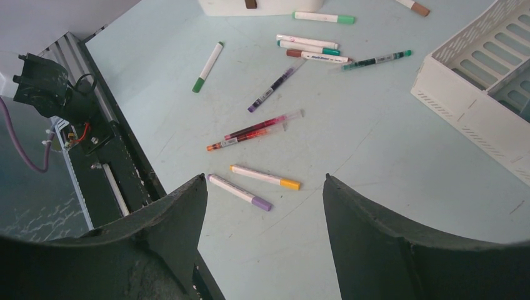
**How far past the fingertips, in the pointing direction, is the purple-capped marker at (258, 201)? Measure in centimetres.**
Looks like 12.2 cm.

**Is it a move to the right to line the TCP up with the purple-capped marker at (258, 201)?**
No.

